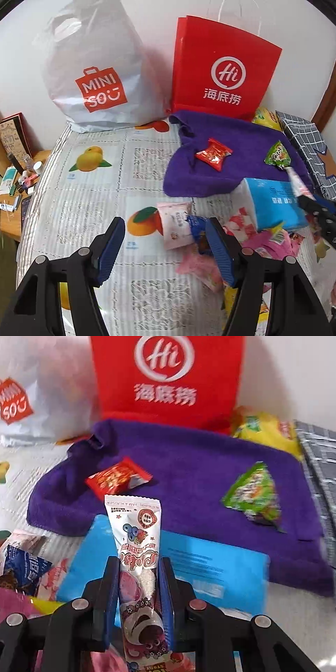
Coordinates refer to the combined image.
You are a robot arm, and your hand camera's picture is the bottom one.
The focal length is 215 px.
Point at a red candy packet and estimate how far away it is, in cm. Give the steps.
Pixel: (119, 477)
Edges: (94, 492), (140, 467)
Apparent size = √((140 − 94)² + (492 − 467)²) = 52 px
True size ≈ 7.0 cm
Depth = focal length × true size / apparent size = 215 × 7.0 / 52 = 28.9 cm
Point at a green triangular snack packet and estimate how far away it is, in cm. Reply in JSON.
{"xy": [253, 491], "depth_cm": 22.2}
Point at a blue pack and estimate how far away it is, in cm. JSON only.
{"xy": [216, 565], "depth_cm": 14.9}
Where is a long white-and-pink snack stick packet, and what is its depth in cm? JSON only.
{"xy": [140, 561], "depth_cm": 11.1}
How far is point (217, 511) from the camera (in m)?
0.253
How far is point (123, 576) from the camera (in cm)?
10.8
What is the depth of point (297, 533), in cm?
20.7
